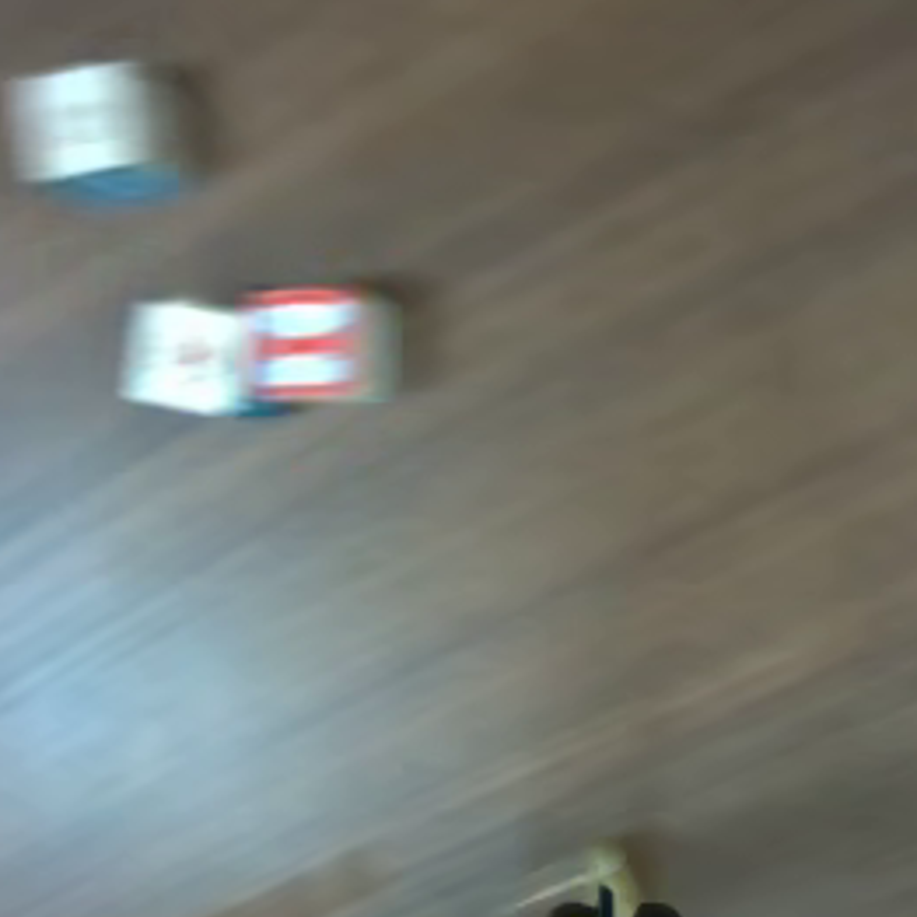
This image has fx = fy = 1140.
The red-faced cube @ (327, 330) width?
A) 12.2 centimeters B) 4.1 centimeters C) 7.1 centimeters D) 20.9 centimeters
B
Quick one: depth of the red-faced cube @ (327, 330)?
A) 32.5 centimeters B) 5.2 centimeters C) 9.6 centimeters D) 17.6 centimeters
A
